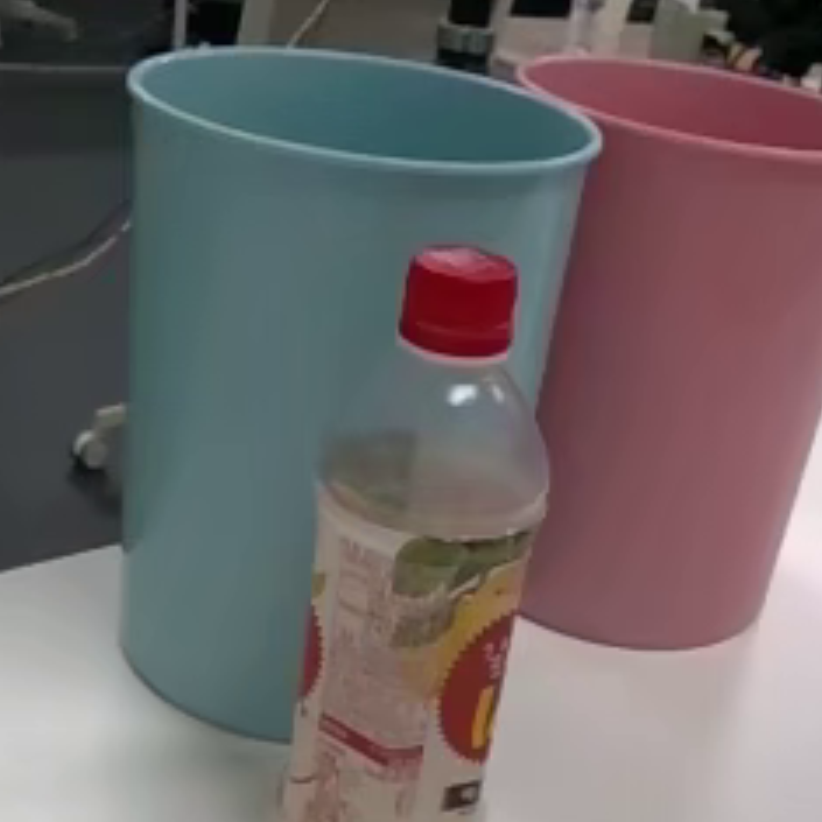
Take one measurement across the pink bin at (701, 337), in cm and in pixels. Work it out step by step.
Actual size ≈ 26.5 cm
Edges: (713, 68), (713, 645)
Size in pixels = 645 − 68 = 577 px
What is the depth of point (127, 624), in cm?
53.0
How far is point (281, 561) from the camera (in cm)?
46.8
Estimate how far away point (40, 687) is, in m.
0.52
